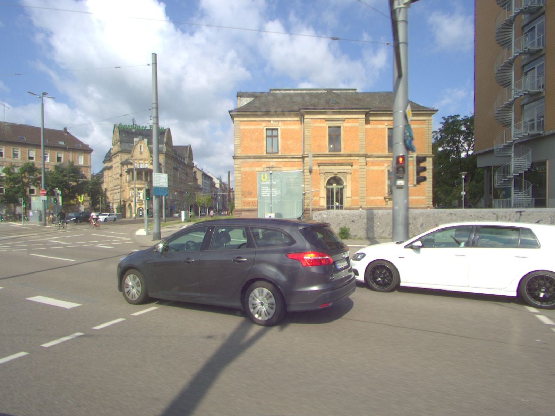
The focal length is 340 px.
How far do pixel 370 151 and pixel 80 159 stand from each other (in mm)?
71410

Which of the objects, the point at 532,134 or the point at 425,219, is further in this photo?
the point at 532,134

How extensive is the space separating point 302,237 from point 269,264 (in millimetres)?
597

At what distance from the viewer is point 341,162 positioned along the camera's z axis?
34.0m

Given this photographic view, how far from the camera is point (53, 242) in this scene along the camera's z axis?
733 inches

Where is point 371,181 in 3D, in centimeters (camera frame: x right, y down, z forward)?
(951, -263, 3473)

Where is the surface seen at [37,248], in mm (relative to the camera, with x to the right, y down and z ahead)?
(-11025, 1785, 15502)

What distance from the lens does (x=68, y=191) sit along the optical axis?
71812mm

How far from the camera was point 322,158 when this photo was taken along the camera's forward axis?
33.9 metres

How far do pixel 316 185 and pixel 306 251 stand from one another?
2947 centimetres

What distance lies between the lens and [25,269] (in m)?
9.81

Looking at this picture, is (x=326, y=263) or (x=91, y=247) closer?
(x=326, y=263)

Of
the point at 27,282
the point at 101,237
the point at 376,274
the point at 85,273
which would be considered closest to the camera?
the point at 376,274

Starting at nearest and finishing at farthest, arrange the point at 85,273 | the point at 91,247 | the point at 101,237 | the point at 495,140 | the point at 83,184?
the point at 85,273, the point at 91,247, the point at 101,237, the point at 495,140, the point at 83,184

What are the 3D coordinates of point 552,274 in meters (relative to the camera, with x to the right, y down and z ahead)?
(4.50, 1.05, 5.60)

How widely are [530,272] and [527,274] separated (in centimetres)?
7

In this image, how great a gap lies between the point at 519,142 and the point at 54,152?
8457 centimetres

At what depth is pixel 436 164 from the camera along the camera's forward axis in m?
69.0

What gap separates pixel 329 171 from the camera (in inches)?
1330

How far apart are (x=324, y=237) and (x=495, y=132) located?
39.1m

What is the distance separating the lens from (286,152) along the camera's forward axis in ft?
114

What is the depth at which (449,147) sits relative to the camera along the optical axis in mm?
62255

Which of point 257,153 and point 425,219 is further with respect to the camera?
point 257,153
